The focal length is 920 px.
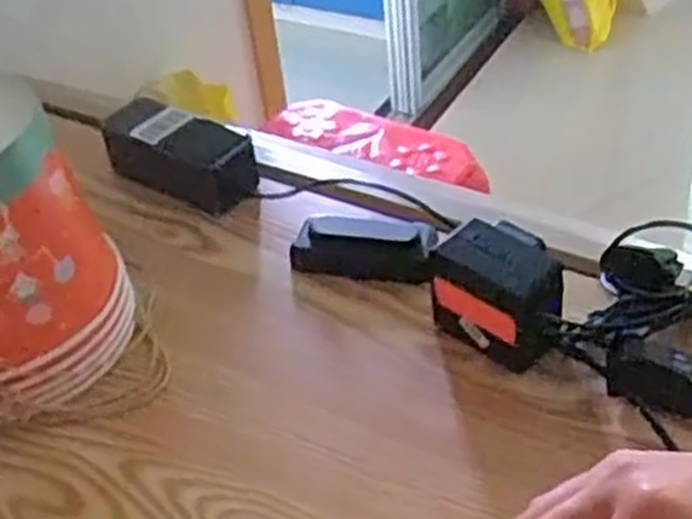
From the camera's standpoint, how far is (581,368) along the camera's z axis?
22.25 inches

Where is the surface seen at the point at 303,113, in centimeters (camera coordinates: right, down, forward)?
(-5.2, -18.2, 114.8)

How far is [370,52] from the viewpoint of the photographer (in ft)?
8.070

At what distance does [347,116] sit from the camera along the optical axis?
1.135 meters

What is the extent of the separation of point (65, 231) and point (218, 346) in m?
0.126

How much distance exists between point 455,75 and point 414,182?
161.4cm

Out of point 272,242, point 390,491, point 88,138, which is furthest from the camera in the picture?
point 88,138

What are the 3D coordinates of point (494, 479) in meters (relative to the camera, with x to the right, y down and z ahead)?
(0.086, 0.127, 0.528)

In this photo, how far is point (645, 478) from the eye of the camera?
0.290 m

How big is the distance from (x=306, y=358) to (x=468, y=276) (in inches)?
4.82

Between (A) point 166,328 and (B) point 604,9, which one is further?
(B) point 604,9

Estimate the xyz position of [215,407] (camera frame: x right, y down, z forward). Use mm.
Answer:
(-81, 93, 589)

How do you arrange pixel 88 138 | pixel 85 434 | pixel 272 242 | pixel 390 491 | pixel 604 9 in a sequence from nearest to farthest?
pixel 390 491
pixel 85 434
pixel 272 242
pixel 88 138
pixel 604 9

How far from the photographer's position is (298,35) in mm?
2471

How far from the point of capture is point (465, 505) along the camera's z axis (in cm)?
51.6

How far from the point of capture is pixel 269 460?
0.554 meters

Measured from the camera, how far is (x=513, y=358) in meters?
0.580

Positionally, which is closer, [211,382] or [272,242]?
[211,382]

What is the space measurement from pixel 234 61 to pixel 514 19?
1113 mm

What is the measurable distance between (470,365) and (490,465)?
0.259 ft

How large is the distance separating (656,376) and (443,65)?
5.789 ft

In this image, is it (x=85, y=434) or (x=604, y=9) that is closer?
(x=85, y=434)

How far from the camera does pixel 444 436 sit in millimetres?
554
